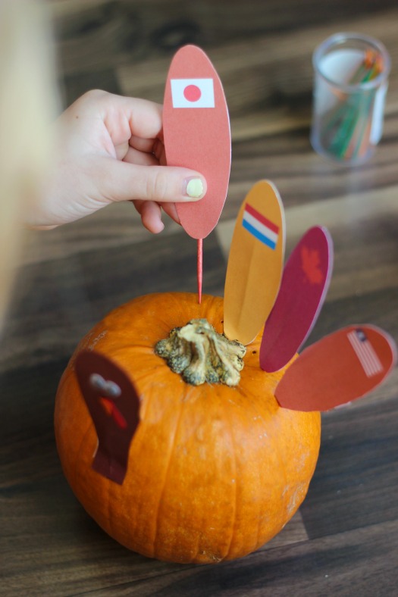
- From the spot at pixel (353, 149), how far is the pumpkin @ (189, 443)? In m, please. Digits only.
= 0.423
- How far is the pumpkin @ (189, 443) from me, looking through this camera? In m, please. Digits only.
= 0.689
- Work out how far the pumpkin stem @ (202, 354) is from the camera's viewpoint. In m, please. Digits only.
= 0.699
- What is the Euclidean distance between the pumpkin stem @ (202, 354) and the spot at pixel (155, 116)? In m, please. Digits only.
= 0.219
